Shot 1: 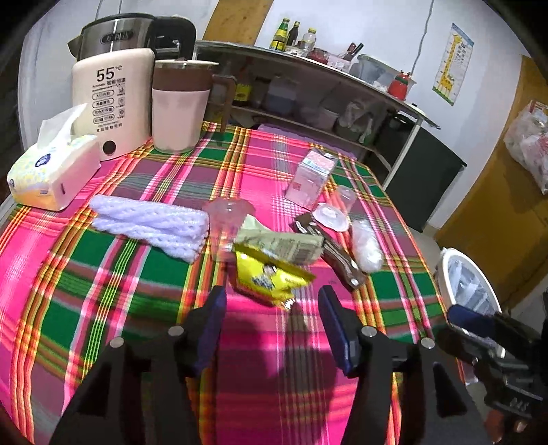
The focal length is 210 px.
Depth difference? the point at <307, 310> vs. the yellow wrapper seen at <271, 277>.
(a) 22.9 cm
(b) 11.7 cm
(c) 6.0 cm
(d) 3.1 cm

d

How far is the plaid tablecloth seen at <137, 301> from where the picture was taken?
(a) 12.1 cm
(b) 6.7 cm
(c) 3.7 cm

a

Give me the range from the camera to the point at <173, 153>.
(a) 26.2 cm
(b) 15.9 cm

a

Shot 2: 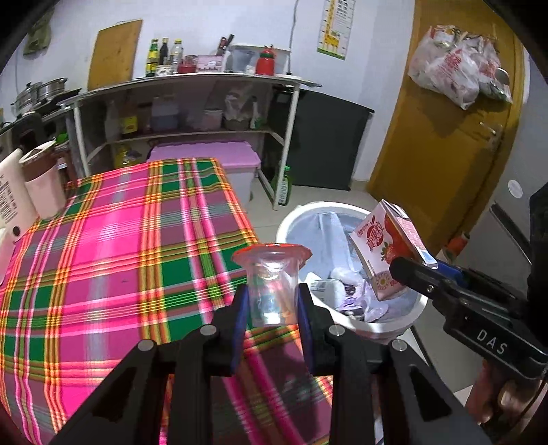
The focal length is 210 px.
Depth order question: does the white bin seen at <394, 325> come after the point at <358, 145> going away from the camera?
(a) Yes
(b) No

b

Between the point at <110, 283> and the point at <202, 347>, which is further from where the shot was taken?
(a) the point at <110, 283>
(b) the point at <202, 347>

a

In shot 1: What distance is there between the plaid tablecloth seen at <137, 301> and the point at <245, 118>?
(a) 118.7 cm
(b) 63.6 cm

a

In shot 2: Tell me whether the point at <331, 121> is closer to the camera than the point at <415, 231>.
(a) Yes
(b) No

b

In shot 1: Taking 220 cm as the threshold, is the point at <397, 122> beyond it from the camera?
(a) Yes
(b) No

b

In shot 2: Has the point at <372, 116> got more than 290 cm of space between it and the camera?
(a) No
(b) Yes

a

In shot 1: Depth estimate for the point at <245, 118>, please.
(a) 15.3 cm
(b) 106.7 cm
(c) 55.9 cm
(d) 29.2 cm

b

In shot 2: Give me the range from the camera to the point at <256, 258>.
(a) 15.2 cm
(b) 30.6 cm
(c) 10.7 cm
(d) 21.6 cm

c

